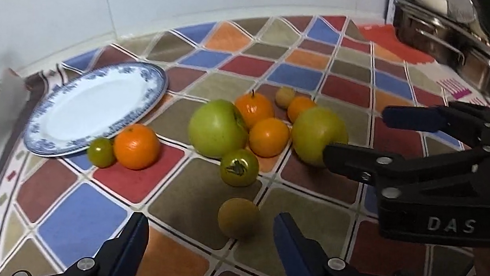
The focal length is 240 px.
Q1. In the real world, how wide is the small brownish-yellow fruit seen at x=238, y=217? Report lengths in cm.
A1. The small brownish-yellow fruit seen at x=238, y=217: about 3.0 centimeters.

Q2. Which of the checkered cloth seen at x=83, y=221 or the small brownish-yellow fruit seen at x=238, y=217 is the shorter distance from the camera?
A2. The small brownish-yellow fruit, I think.

